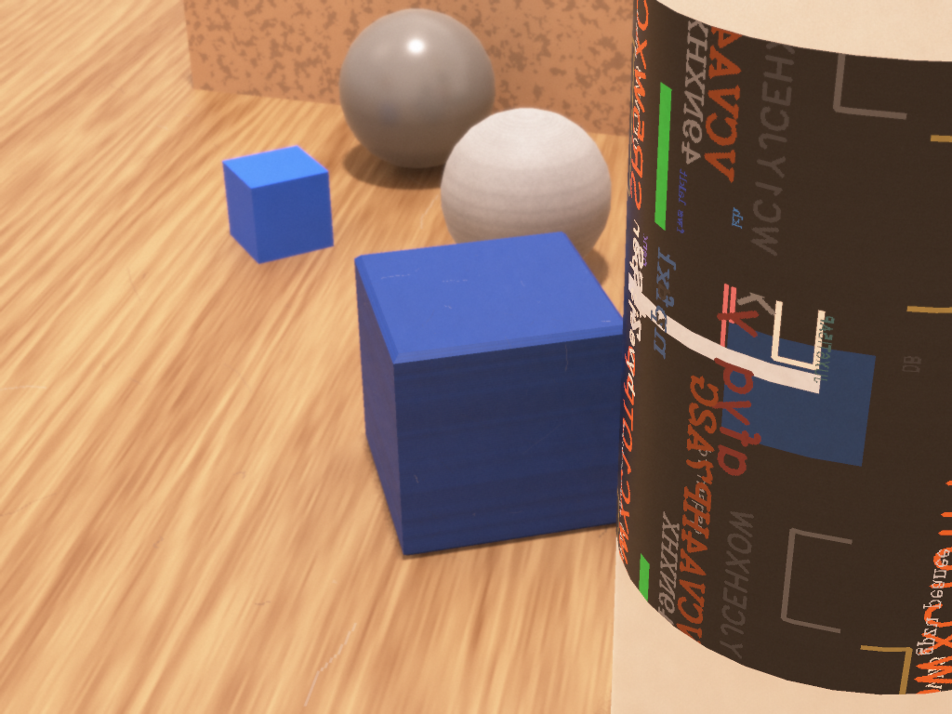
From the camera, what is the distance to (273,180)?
14.17 inches

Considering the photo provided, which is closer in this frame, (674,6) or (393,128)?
(674,6)

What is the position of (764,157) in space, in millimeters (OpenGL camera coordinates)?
(28, 20, -147)

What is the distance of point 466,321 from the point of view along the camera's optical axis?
0.828 feet

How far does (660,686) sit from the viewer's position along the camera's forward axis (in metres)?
0.191

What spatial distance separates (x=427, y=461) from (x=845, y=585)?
100 mm

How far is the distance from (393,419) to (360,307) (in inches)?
1.32

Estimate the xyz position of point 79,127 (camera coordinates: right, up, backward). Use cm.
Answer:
(-11.9, 6.9, -45.1)

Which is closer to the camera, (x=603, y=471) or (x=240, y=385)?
(x=603, y=471)

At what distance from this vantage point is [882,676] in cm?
17.1

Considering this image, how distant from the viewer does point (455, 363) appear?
0.245m

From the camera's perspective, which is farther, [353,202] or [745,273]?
[353,202]

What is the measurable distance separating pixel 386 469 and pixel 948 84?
0.152 meters

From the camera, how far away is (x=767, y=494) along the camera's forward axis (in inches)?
6.47

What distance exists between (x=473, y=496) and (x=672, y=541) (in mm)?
84

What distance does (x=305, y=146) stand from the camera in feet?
1.423

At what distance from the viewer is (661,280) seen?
0.544ft
